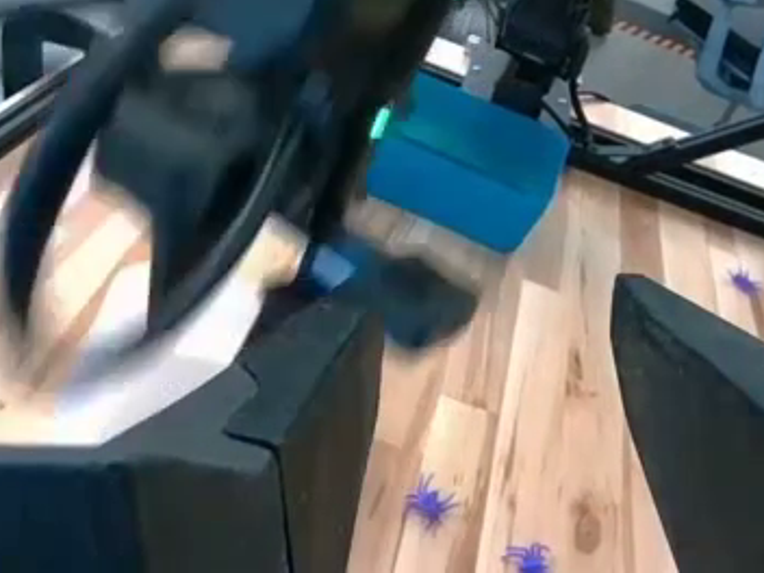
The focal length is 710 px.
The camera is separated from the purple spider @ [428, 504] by 41 centimeters.
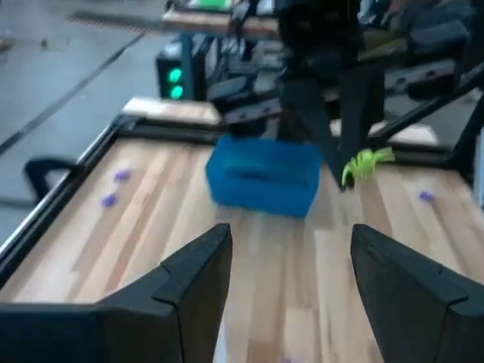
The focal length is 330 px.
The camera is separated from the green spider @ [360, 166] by 20 centimeters.
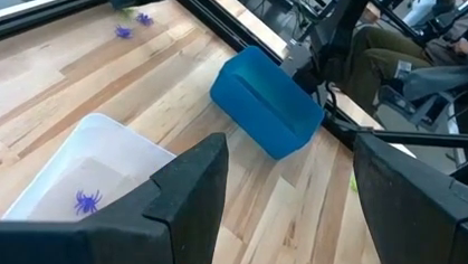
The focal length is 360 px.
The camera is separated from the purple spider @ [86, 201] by 38 centimeters.
